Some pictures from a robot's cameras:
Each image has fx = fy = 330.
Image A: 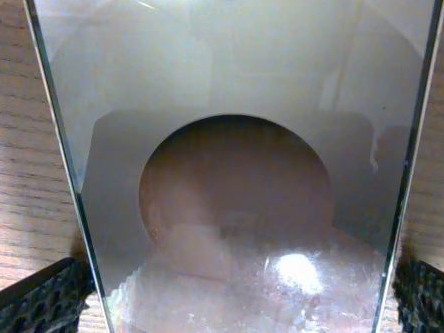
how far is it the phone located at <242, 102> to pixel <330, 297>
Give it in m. Looks like 0.061 m.
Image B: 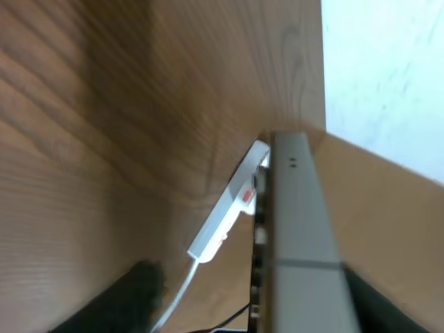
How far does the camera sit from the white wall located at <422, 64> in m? I'd say 0.452 m.
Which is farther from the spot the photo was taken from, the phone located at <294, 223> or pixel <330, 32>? Pixel <330, 32>, I'd say.
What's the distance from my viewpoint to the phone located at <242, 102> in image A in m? 0.068 m, roughly.
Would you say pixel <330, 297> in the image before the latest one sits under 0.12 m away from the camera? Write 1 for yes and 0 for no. 1
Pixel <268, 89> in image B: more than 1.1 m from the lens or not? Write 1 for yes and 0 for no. 0
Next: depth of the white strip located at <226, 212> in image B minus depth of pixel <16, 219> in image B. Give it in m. Looks like 0.264 m.
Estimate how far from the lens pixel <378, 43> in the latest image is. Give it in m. 0.469 m.
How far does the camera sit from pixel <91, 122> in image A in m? The camera is 0.072 m from pixel <91, 122> in image A.
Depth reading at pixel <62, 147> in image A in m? About 0.075 m from the camera.
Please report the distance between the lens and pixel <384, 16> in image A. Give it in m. Close to 0.058 m.
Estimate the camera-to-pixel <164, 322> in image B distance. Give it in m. 0.573 m from the camera.
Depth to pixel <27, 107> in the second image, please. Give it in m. Roughly 0.192 m from the viewpoint.
